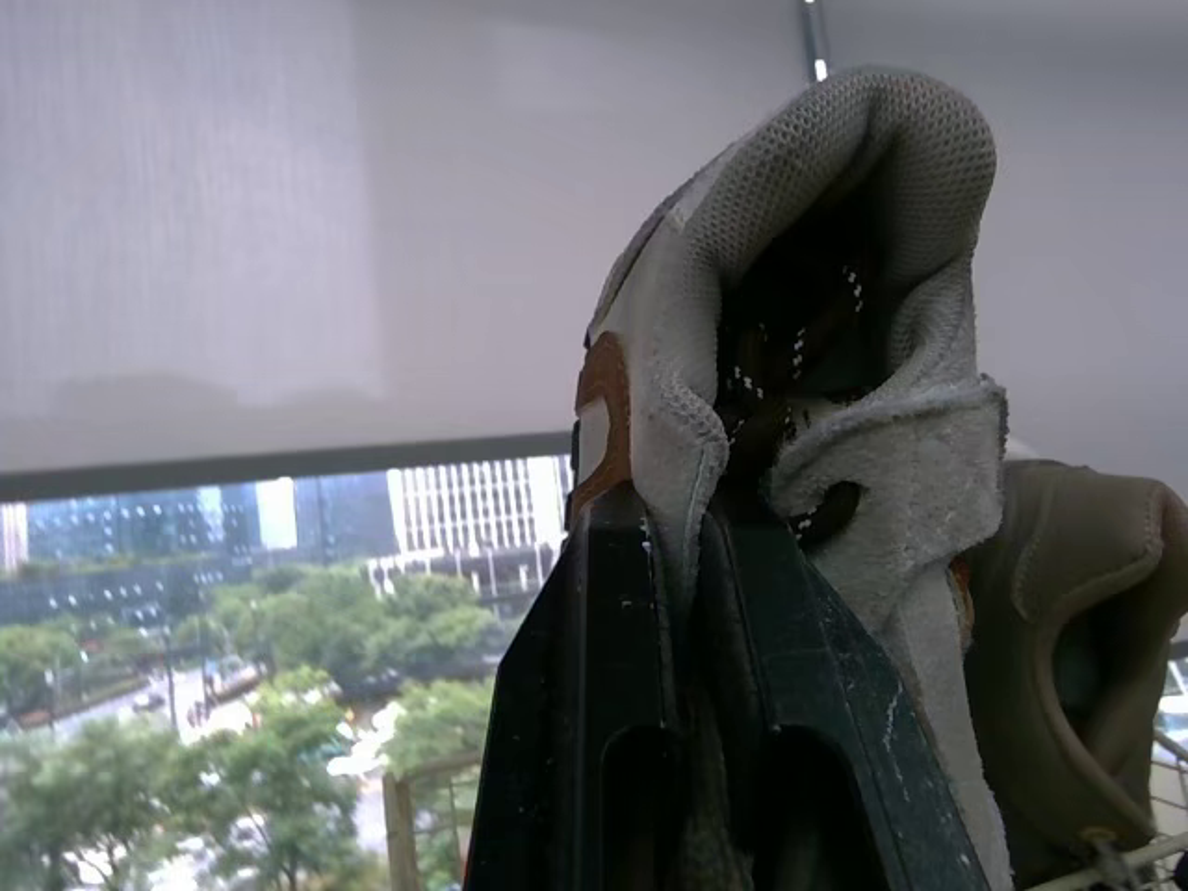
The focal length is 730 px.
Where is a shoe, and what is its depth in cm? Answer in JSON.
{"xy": [782, 333], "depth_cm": 10.3}
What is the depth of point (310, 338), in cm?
81.9
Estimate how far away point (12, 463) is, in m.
0.69
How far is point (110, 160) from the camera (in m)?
0.75
